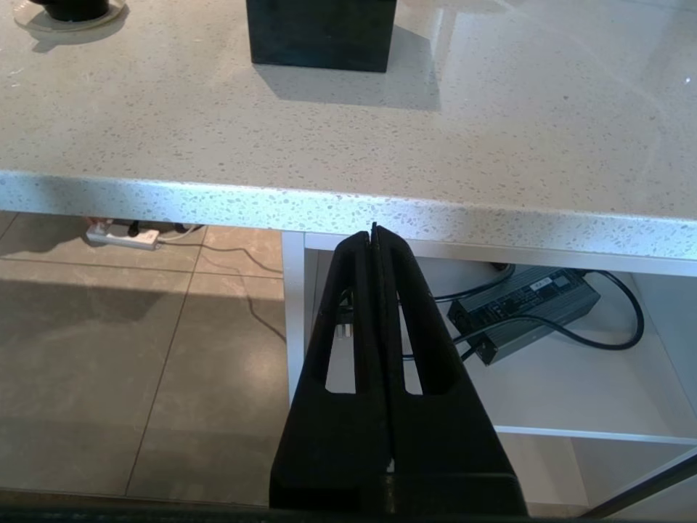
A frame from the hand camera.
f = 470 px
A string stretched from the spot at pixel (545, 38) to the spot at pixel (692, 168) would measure 19.0cm.
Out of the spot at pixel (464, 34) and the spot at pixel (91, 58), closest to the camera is the spot at pixel (91, 58).
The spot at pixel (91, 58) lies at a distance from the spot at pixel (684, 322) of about 81.7cm.
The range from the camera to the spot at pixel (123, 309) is 138.2cm.
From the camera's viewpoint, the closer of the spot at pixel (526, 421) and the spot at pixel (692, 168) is the spot at pixel (692, 168).
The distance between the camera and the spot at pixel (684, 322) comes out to 69.3cm.
